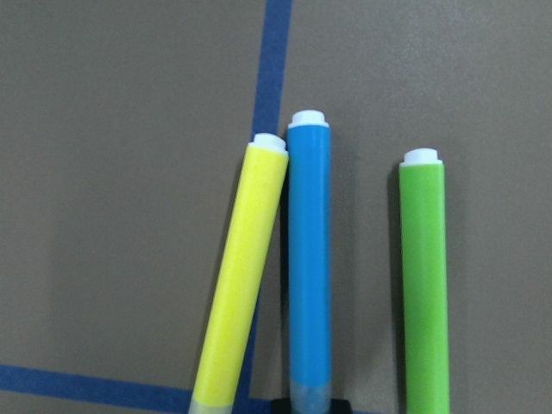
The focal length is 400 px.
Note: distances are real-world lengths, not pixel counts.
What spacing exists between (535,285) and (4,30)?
222 millimetres

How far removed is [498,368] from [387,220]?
7.0 centimetres

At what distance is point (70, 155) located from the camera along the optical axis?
150 millimetres

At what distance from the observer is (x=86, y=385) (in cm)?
14.9

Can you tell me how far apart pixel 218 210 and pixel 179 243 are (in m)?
0.019

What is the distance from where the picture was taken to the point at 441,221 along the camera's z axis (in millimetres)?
136

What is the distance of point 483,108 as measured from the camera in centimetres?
14.9

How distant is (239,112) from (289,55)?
0.094 feet

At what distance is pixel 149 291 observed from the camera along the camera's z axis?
15.0 cm

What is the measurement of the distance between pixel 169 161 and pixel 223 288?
5.2cm

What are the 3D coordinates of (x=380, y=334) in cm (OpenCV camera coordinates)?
(3.9, 4.8, 15.0)

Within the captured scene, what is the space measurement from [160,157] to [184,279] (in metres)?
0.047

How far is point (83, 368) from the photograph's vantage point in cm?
15.0

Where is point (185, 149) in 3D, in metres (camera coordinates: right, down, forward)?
(-0.034, -0.021, 0.150)

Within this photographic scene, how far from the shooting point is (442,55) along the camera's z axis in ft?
0.490

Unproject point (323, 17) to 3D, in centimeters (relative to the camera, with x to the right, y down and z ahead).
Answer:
(1.8, -7.1, 15.0)

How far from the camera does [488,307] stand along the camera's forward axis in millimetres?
149

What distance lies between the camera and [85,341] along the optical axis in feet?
0.492
